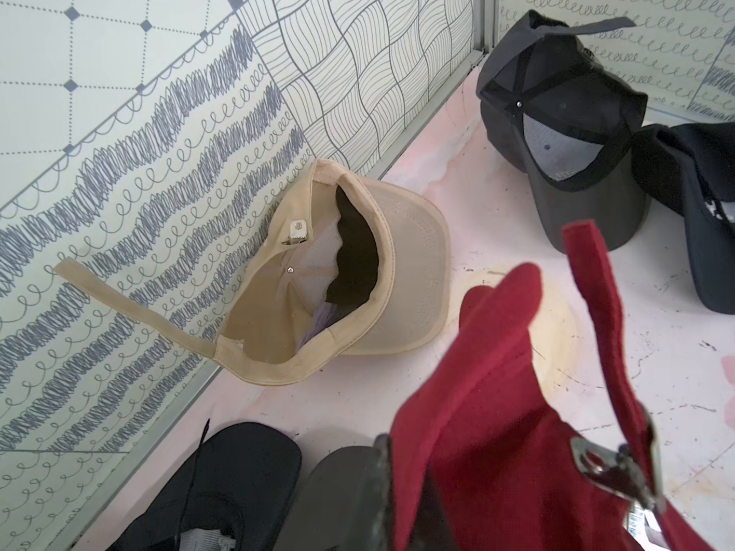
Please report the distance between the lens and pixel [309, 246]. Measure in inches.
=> 18.6 inches or so.
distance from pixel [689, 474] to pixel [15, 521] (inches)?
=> About 26.3 inches, straight-line.
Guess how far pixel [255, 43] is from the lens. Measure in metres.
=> Depth: 0.338 metres.
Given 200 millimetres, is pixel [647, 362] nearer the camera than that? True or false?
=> false
